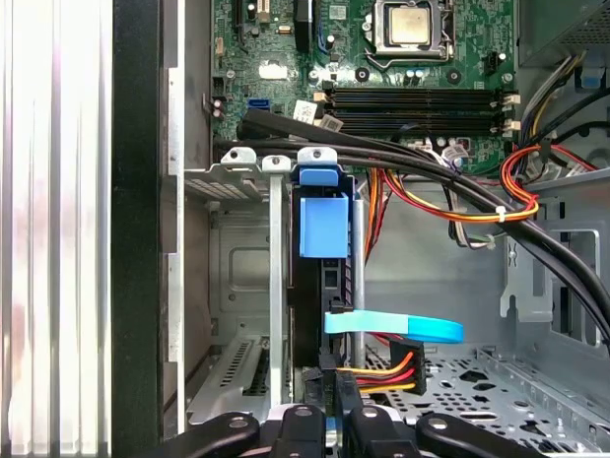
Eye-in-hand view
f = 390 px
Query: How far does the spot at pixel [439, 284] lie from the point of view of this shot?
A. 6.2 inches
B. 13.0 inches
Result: B. 13.0 inches
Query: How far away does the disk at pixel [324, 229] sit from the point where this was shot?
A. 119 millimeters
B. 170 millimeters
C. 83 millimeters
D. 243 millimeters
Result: B. 170 millimeters
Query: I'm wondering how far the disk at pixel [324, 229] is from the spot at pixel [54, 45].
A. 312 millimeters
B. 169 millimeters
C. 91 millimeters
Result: A. 312 millimeters
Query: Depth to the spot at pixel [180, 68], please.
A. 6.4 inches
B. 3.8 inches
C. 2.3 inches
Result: A. 6.4 inches
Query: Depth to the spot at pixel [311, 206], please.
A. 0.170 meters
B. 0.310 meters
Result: A. 0.170 meters
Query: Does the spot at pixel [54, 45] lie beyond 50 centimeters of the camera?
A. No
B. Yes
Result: A. No
